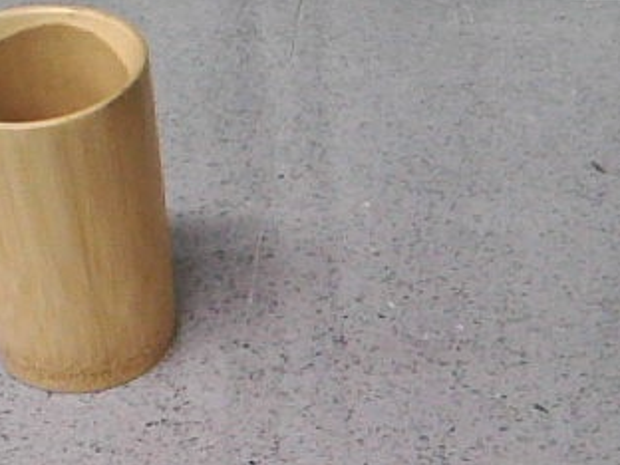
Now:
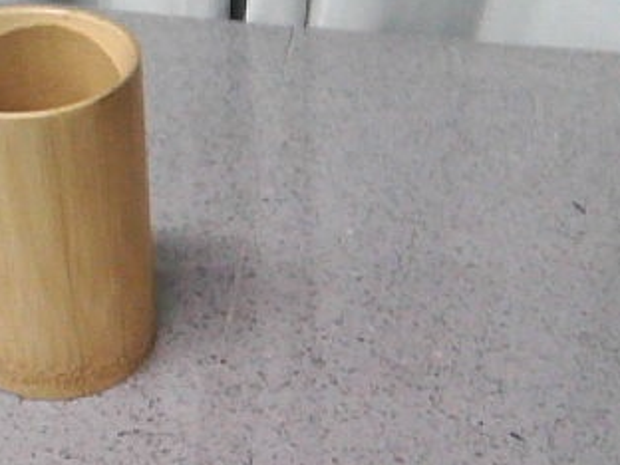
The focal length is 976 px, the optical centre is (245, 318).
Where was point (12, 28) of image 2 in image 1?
[19, 30]
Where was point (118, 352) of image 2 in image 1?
[141, 344]
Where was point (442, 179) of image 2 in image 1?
[457, 145]
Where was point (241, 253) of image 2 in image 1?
[259, 233]
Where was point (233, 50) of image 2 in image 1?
[242, 21]
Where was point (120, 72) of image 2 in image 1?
[129, 71]
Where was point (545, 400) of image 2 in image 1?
[568, 370]
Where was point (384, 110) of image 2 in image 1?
[397, 75]
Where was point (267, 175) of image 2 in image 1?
[281, 151]
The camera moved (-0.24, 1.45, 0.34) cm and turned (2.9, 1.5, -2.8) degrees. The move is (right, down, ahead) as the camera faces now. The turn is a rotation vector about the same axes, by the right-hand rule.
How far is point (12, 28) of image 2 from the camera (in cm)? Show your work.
Same point in image 1: (19, 30)
Lens distortion: small
Corrected for the turn = (19, 30) rotated by (-2.9, -1.5, 2.8) degrees = (8, 70)
Shift in y = 70 - 28 = 42 px
Pixels from centre = 70 - 318 = -248 px
Depth = (focal length * move down - pixels from centre * move ahead) / shift = (976 * 1.45 - (-248) * 0.34) / 42 = (1415.2 - (-84.32)) / 42 = 1499.52 / 42 = 35.7 cm
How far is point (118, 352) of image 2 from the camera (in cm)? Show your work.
Same point in image 1: (141, 344)
Lens distortion: small
Corrected for the turn = (141, 344) rotated by (-2.9, -1.5, 2.8) degrees = (112, 388)
Shift in y = 388 - 352 = 36 px
Pixels from centre = 388 - 318 = 70 px
Depth = (focal length * move down - pixels from centre * move ahead) / shift = (976 * 1.45 - 70 * 0.34) / 36 = (1415.2 - 23.8) / 36 = 1391.4 / 36 = 38.7 cm
